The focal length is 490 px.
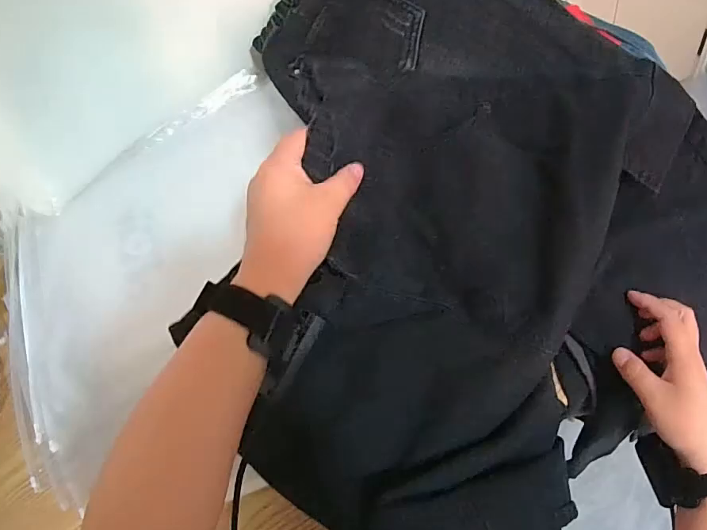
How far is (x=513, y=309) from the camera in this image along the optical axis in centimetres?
36.3

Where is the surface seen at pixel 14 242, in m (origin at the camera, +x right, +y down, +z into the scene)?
(-0.482, -0.039, 0.563)

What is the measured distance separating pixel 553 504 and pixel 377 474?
0.148m

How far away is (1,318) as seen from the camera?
0.578 m

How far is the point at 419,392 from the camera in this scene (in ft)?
1.196

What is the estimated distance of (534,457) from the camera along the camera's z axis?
356 mm

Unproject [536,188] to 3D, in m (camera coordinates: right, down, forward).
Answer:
(0.152, -0.066, 0.387)

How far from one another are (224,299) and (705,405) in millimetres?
350

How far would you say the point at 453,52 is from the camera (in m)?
0.447

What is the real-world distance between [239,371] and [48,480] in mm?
381

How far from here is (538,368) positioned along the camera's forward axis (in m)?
0.348

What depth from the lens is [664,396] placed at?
294 mm

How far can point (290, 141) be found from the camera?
1.103ft

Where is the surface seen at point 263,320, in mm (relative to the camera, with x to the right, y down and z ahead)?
(-54, 32, 286)

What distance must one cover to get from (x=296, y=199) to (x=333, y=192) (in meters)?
0.031

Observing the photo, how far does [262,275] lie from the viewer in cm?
29.3
